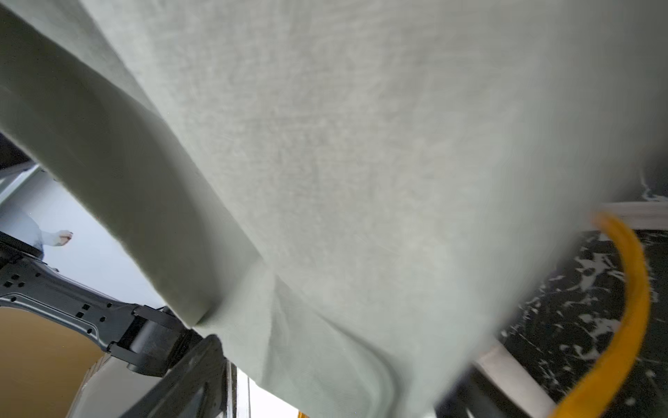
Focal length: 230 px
how far between the surface at <64, 242> and the surface at <50, 216>
Report lengths in metres. Roughly is fine. Return JSON.
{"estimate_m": 0.07}
how about the surface at <585, 340>, is it farther than 0.1 metres from the camera
Return JSON.
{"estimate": true}
Which object, the surface at <155, 325> or the surface at <50, 216>, has more distance to the camera? Return JSON.
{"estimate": "surface at <50, 216>"}
